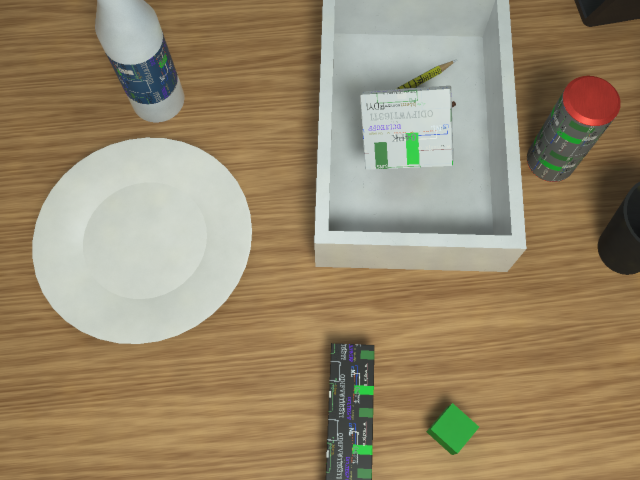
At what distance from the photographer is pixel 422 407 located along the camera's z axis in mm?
694

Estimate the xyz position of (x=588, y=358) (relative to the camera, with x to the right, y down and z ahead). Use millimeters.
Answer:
(268, 118, 709)

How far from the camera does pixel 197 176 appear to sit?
0.766m

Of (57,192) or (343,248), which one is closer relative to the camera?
(343,248)

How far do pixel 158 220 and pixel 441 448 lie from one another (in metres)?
0.372

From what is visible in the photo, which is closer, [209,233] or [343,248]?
[343,248]

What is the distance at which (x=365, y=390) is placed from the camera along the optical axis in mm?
661

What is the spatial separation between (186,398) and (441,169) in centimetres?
36.1

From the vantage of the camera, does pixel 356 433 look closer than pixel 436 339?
Yes

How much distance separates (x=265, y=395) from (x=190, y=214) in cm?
20.8

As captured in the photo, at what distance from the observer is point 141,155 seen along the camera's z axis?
773mm

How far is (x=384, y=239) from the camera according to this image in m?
0.673

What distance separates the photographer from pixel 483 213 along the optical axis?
75.8 cm

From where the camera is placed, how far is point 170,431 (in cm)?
68.8

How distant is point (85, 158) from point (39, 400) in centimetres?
25.7

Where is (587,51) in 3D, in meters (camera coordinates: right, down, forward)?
(0.312, -0.220, 0.828)

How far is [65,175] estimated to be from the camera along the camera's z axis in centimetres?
76.3
